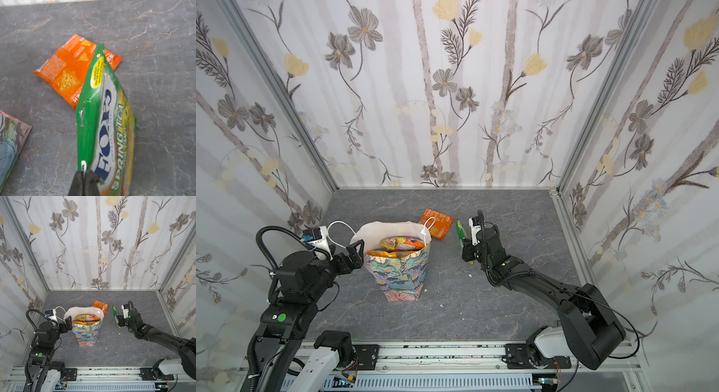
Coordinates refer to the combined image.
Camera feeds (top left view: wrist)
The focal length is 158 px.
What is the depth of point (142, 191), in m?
0.202
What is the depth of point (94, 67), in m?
0.119
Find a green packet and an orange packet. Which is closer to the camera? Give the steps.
Green packet: at (108, 125), depth: about 11.7 cm
Orange packet: at (71, 69), depth: about 31.7 cm
Compare the depths: 11.7 < 31.7
Closer: green packet
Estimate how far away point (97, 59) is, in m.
0.121
